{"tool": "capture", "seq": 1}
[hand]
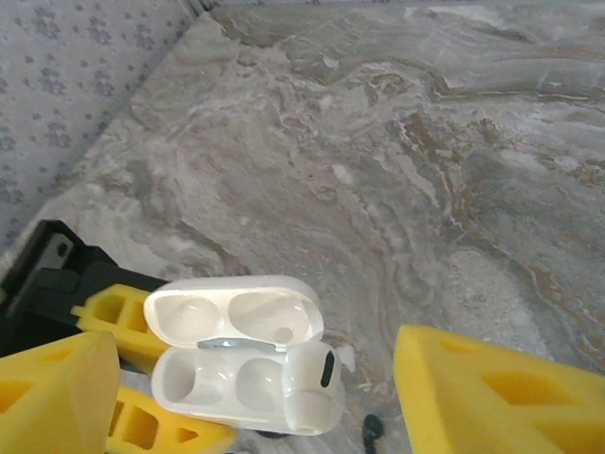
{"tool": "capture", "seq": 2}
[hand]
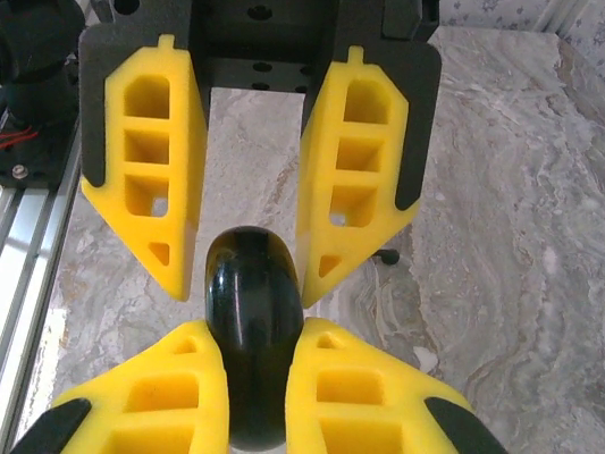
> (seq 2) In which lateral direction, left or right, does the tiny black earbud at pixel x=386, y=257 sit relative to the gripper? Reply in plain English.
Pretty sure it's right.
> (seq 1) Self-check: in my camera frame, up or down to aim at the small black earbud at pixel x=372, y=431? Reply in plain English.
Direction: down.
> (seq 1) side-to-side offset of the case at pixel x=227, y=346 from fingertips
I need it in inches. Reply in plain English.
It comes to 0.3 inches to the left.
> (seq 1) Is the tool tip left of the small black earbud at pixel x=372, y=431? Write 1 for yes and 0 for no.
1
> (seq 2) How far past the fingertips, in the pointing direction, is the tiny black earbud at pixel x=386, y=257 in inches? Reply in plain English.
Around 10.2 inches to go.
